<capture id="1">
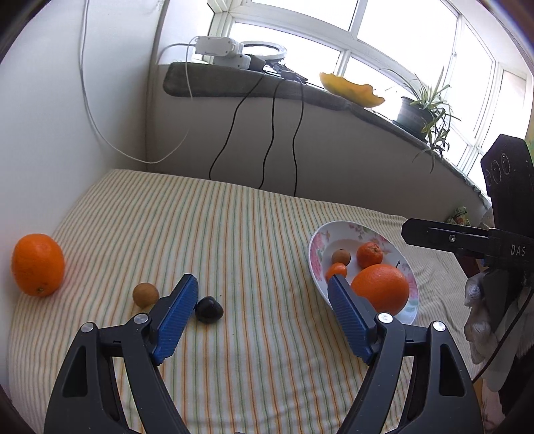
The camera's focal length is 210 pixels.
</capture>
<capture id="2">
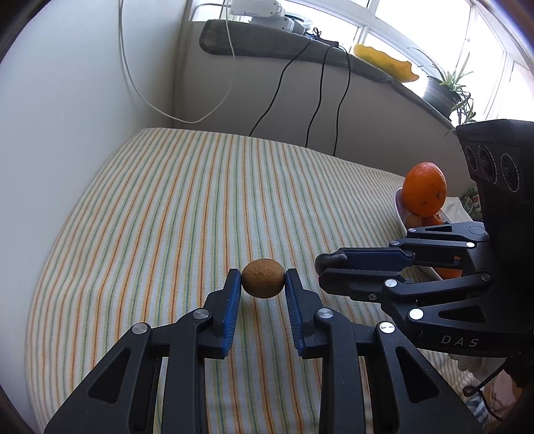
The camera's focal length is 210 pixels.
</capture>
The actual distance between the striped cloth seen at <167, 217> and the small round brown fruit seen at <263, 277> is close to 4 inches.
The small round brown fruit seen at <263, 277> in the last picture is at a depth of 4 inches.
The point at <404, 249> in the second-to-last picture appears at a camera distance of 13 inches.
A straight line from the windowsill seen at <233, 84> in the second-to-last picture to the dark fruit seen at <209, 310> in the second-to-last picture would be 16 inches long.
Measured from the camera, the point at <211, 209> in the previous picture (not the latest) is 11 inches away.
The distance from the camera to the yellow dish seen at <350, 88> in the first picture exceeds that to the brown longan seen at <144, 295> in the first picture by 9 inches.
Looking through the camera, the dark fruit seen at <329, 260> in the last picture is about 5 inches away.
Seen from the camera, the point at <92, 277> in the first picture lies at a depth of 6 inches.
